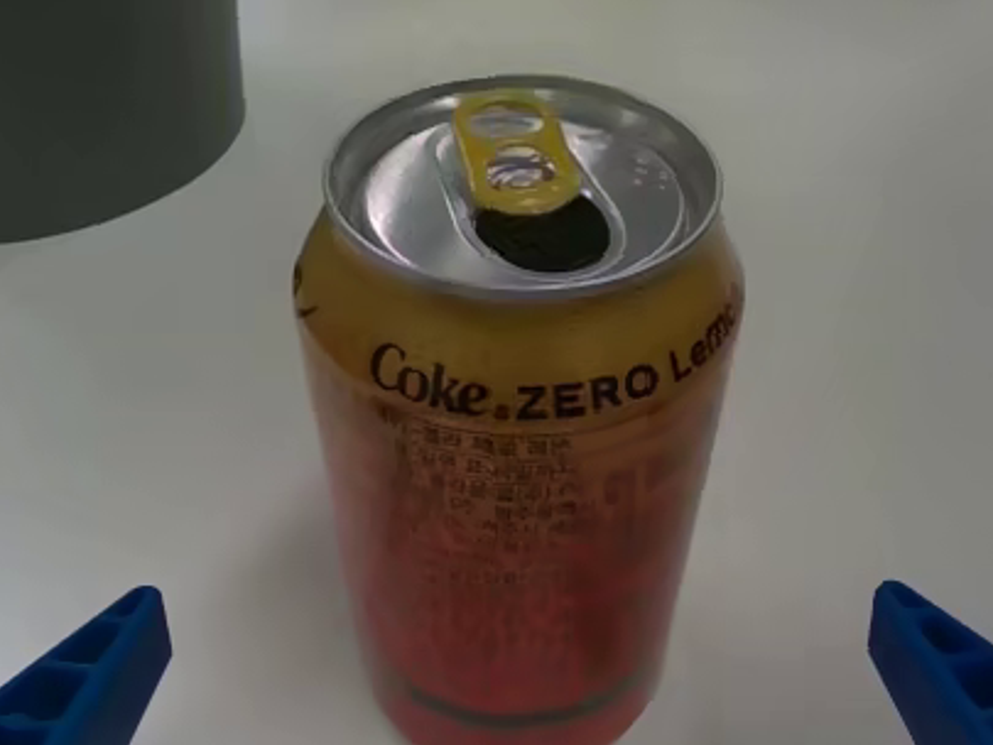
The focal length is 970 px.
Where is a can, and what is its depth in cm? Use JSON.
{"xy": [528, 432], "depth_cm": 12.6}
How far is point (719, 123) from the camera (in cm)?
40.0
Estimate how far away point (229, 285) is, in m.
0.314
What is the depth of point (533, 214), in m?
0.130
